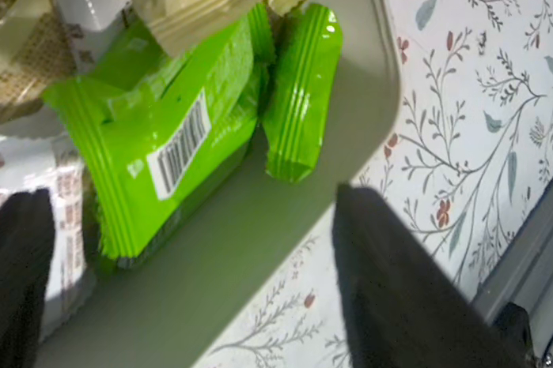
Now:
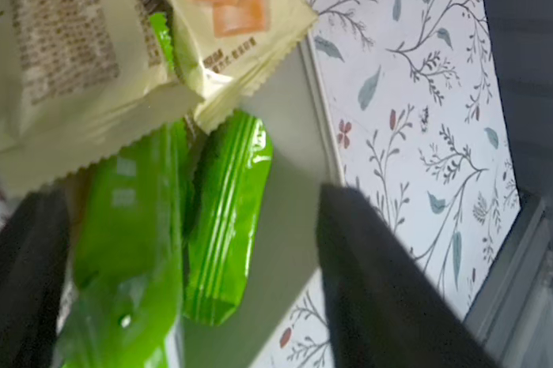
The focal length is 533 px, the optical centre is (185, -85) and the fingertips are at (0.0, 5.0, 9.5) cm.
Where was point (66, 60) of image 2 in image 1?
out of view
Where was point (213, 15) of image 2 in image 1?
out of view
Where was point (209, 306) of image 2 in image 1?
[288, 167]
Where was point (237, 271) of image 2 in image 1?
[312, 140]
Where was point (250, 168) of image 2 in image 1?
[323, 51]
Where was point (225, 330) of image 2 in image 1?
[297, 190]
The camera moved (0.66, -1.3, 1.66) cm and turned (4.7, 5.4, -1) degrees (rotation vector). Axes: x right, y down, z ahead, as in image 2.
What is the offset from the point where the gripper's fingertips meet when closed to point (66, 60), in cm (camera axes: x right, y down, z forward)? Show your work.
Same point in image 1: out of view, so can't triangulate
Depth by eye: about 11.6 cm
Right of the camera: about -2.6 cm
Down from the camera: about 3.0 cm
Offset = (right, down, depth) - fingertips = (-2.6, 3.0, 11.6) - (0.0, 5.0, 9.5) = (-2.6, -2.0, 2.1) cm
Is that point where the fingertips would close? no
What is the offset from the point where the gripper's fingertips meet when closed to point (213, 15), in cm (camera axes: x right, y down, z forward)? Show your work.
Same point in image 1: out of view, so can't triangulate
Depth by eye: about 16.2 cm
Right of the camera = (x - centre x) * depth / focal length = (213 - 185) * 16.2 / 533 = 0.9 cm
Down from the camera = (y - centre y) * depth / focal length = (15 - (-85)) * 16.2 / 533 = 3.0 cm
Offset = (right, down, depth) - fingertips = (0.9, 3.0, 16.2) - (0.0, 5.0, 9.5) = (0.9, -2.0, 6.7) cm
Is that point where the fingertips would close? no
